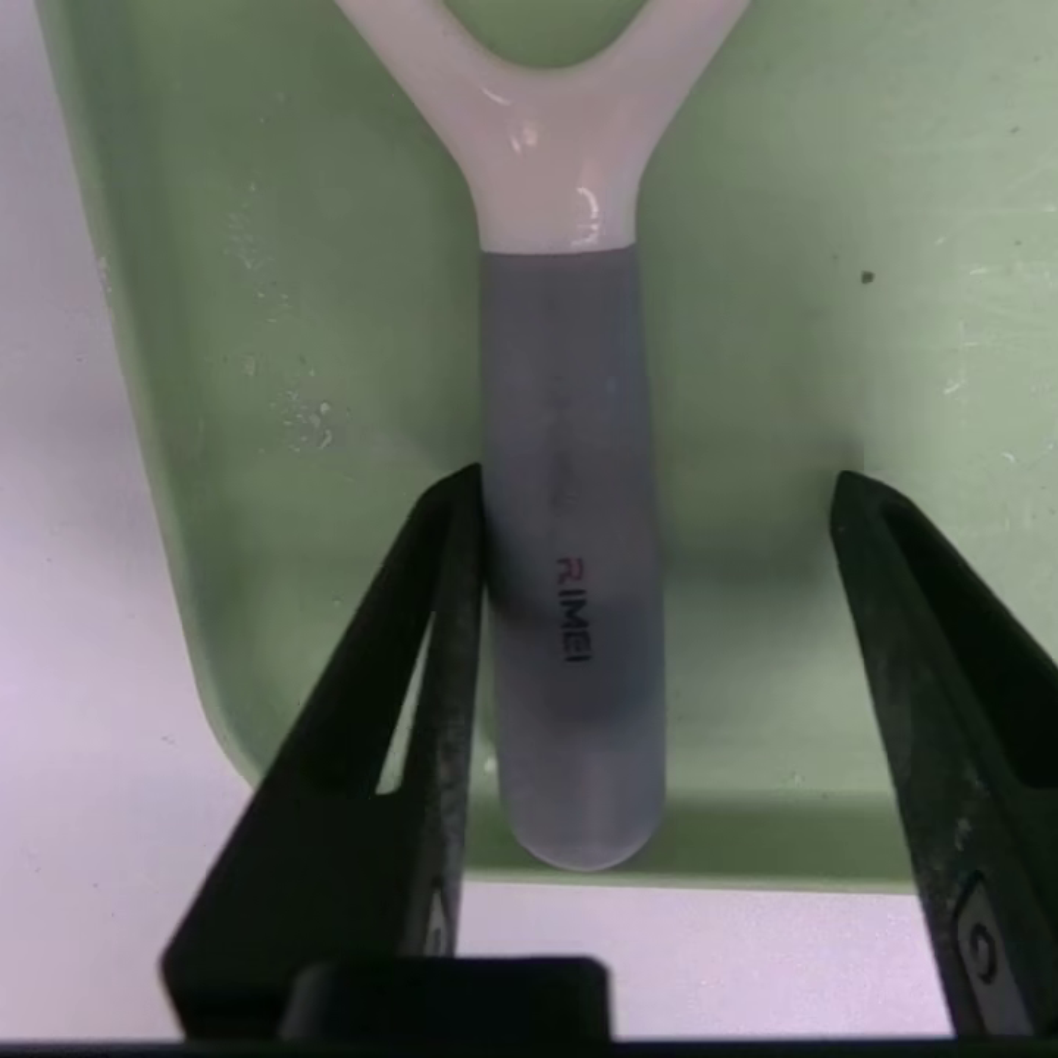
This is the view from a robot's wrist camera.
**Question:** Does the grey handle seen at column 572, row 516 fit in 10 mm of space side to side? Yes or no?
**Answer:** No.

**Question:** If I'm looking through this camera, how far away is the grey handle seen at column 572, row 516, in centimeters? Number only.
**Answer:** 11.9

